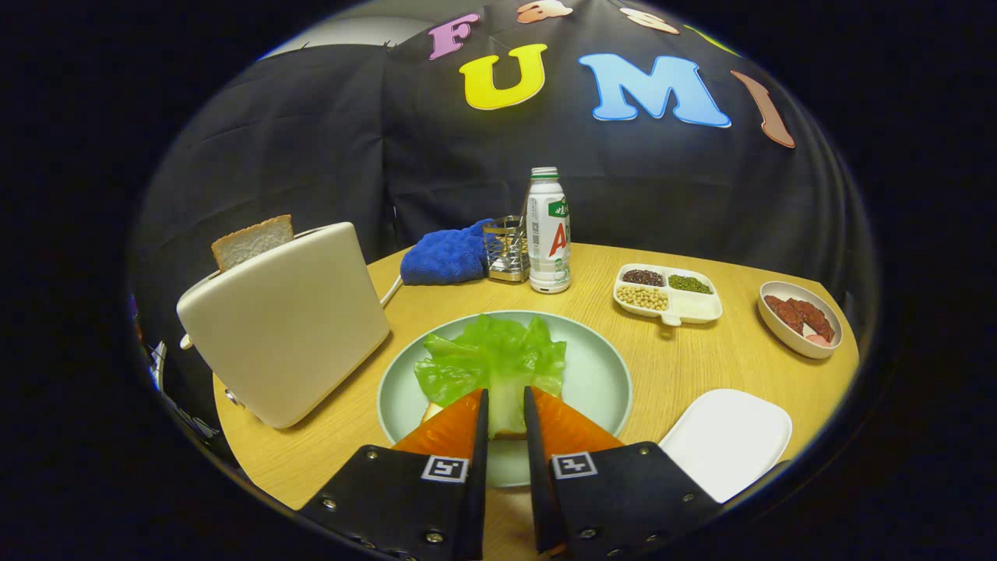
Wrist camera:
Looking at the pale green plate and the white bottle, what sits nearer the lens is the pale green plate.
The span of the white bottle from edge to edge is 6.2 centimeters.
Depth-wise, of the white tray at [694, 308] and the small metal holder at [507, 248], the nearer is the white tray.
